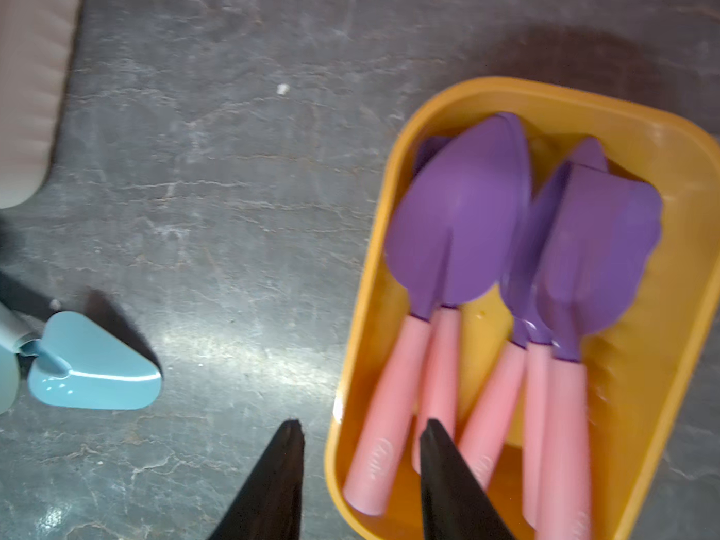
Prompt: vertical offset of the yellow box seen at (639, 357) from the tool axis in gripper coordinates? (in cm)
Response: The TCP, moving up or down in the gripper's own frame to center on the yellow box seen at (639, 357), needs to go 5.2 centimetres down.

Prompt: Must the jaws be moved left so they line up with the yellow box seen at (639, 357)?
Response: no

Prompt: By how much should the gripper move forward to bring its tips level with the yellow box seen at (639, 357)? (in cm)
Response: The forward offset of the yellow box seen at (639, 357) from the gripper's fingertips along the gripper's axis is 8.6 centimetres.

